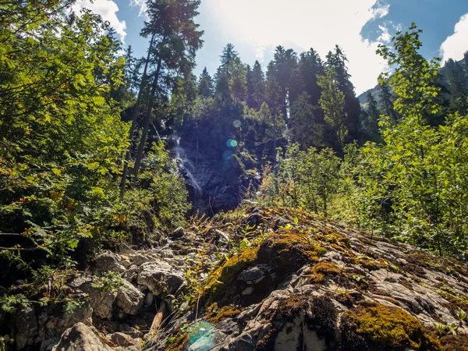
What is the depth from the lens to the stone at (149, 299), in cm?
493.8
